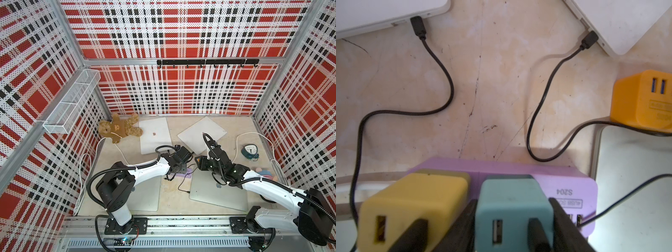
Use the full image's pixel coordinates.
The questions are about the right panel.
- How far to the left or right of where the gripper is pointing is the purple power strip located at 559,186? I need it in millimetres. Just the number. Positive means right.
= +41
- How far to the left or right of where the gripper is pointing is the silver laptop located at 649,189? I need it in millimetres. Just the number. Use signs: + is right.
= +144
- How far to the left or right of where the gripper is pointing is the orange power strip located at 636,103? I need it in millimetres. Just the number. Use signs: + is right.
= +114
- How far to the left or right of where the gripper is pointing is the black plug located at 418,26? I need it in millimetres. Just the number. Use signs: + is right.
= -82
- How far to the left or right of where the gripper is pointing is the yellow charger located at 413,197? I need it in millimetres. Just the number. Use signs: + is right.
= -49
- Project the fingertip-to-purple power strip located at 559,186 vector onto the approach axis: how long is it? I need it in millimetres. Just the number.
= 24
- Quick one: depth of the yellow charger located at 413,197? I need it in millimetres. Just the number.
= 70
